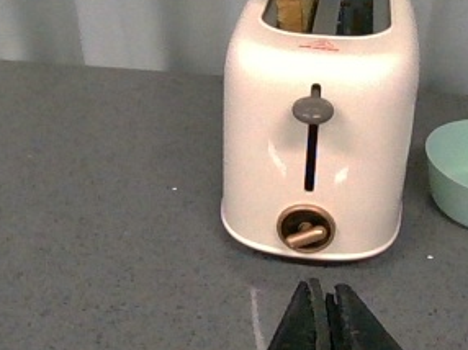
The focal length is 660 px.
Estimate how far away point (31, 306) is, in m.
0.44
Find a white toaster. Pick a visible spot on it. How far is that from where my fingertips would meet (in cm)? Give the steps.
Where the fingertips would meet: pixel (318, 305), depth ≈ 10.2 cm
White toaster: pixel (318, 118), depth ≈ 36.8 cm
Ahead = object depth − fingertip depth = 36.8 − 10.2 = 26.6 cm
Right of the fingertips ≈ 2.3 cm
Down from the fingertips ≈ -4.9 cm
Total distance = √(ahead² + right² + down²) = √(26.6² + 2.3² + (-4.9)²) = 27.1 cm
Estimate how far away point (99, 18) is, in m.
0.74
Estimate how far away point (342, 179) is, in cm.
42.0
